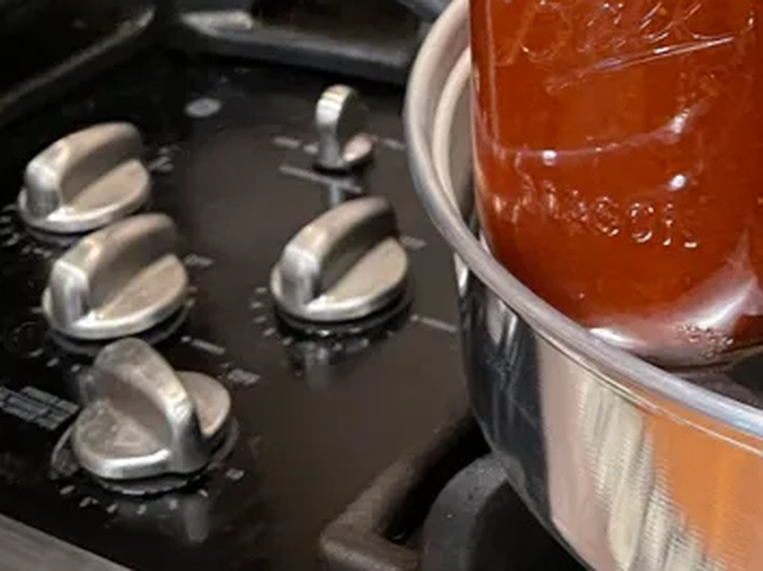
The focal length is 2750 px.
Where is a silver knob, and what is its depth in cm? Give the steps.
Position in the image: (147, 415)
Edges: (80, 411), (231, 423)
Apparent size = sqrt((231 - 80)^2 + (423 - 411)^2) = 151 px
Actual size: about 3.7 cm
Depth = focal length * actual size / apparent size = 2750 * 3.7 / 151 = 67.4 cm
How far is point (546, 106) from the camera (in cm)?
61.4
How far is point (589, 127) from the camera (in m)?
0.61
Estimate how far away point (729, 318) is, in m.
0.63
